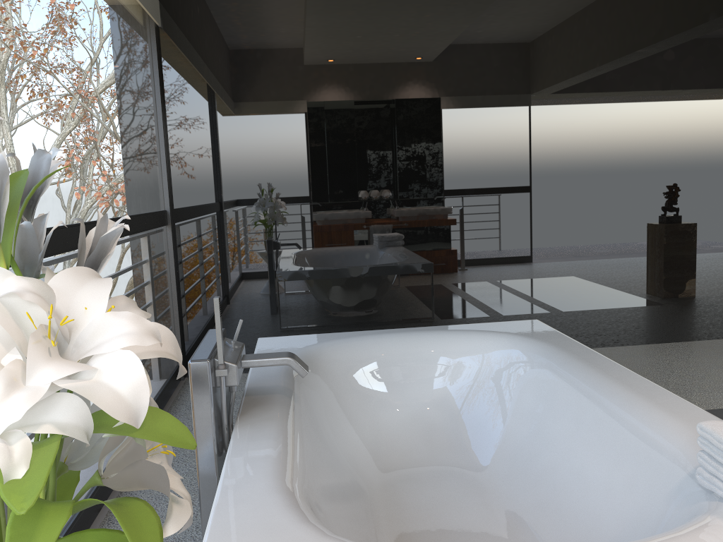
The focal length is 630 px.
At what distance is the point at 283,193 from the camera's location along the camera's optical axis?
156 inches

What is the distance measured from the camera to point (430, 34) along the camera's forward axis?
3.94 m

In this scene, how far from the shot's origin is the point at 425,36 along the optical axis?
3.94 meters

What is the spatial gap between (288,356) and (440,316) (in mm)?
2347

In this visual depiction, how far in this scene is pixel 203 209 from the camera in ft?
12.9

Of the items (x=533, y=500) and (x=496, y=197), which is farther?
(x=496, y=197)

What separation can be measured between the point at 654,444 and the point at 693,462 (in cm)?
17

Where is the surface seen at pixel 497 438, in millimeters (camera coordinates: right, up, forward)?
(546, -699, 2514)

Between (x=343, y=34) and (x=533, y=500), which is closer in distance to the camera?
(x=533, y=500)

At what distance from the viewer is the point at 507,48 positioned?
3.99m

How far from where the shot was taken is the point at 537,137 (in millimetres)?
4085

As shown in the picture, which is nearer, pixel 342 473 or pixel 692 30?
pixel 342 473

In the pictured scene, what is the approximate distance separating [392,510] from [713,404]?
193cm

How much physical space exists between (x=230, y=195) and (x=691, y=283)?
3.17 metres

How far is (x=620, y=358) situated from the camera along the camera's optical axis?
4037 mm

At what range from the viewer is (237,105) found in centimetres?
387

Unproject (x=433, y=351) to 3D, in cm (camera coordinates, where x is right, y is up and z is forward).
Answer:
(32, -38, 276)

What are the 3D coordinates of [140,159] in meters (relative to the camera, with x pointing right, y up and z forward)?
(-2.12, 1.02, 6.02)

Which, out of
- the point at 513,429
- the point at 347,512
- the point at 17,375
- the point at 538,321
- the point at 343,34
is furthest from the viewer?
the point at 343,34

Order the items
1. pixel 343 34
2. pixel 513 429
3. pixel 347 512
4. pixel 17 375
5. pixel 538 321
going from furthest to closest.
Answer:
1. pixel 343 34
2. pixel 538 321
3. pixel 513 429
4. pixel 347 512
5. pixel 17 375

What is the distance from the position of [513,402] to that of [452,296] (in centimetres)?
165

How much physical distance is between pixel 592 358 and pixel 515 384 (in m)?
0.37

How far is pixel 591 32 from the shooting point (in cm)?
404
